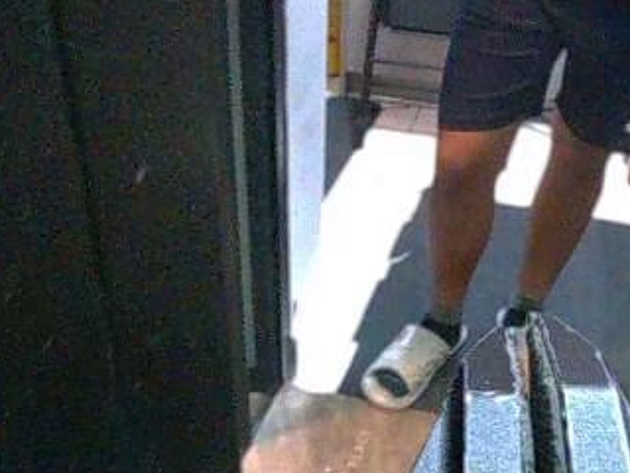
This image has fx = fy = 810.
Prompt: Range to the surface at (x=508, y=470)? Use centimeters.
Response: 7.7 centimeters

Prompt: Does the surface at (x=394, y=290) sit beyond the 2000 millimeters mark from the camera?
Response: no

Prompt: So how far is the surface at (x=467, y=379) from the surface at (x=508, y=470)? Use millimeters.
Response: 15 millimeters

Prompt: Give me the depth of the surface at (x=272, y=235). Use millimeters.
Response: 1178 millimeters

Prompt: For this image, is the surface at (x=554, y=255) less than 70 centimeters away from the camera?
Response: no

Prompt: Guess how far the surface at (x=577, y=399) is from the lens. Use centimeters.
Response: 8.2 centimeters

